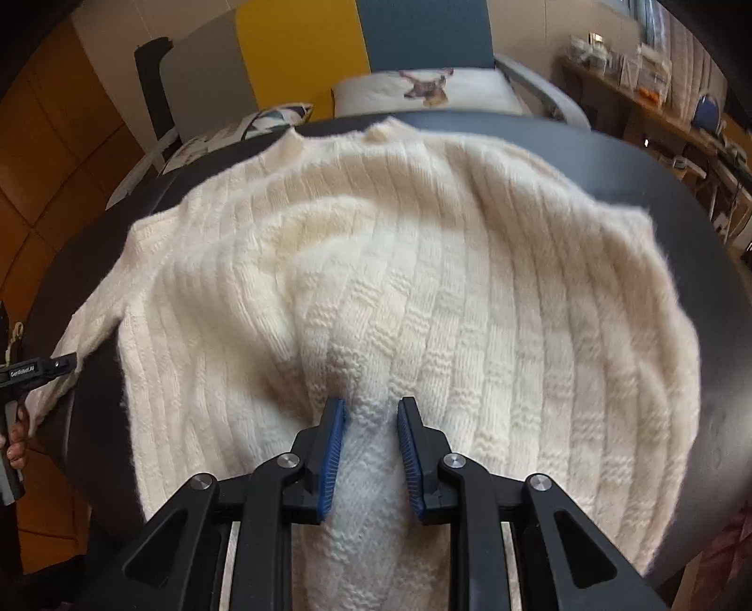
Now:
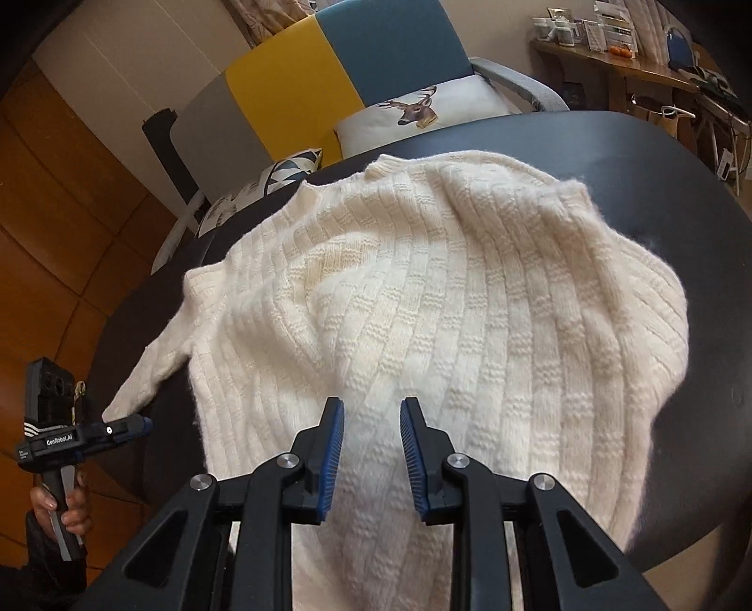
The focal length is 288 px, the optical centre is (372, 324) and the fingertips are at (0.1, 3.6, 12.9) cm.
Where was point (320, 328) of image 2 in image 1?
[295, 318]
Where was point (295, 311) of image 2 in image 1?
[261, 283]
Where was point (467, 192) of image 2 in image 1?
[506, 182]
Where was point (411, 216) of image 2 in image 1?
[423, 193]
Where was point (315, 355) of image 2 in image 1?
[281, 351]
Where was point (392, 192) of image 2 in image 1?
[404, 160]
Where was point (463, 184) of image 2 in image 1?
[501, 170]
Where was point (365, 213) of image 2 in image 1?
[364, 177]
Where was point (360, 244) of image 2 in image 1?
[354, 210]
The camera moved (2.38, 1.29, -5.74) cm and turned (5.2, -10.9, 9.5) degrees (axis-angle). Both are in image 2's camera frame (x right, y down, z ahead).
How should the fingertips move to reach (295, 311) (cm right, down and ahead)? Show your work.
In image 1: (261, 283)
Lens distortion: too large to triangulate
Depth by eye ≈ 22.8 cm
Right of the camera = (x - centre x) * depth / focal length = (295 - 372) * 22.8 / 288 = -6.1 cm
Down from the camera = (y - centre y) * depth / focal length = (311 - 324) * 22.8 / 288 = -1.0 cm
From the fingertips = (right, down, depth) - fingertips = (-6.1, -1.0, 22.8) - (0.1, 3.6, 12.9) = (-6.2, -4.6, 9.9) cm
Would closing now pinch that exact spot? no
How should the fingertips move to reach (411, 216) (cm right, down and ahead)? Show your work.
In image 1: (423, 193)
Lens distortion: small
Corrected for the turn = (423, 193) rotated by (-5.2, 10.9, -9.5) degrees = (458, 207)
Shift in x = 458 - 411 = 47 px
Pixels from centre = 458 - 372 = 86 px
Depth = (focal length * move right - pixels from centre * move ahead) / shift = (288 * 2.38 - 86 * (-5.74)) / 47 = (685.44 - (-493.64)) / 47 = 1179.08 / 47 = 25.1 cm
Right of the camera ≈ 3.7 cm
Down from the camera ≈ -9.9 cm
From the fingertips = (right, down, depth) - fingertips = (3.7, -9.9, 25.1) - (0.1, 3.6, 12.9) = (3.6, -13.5, 12.2) cm
Would closing now pinch that exact spot? no
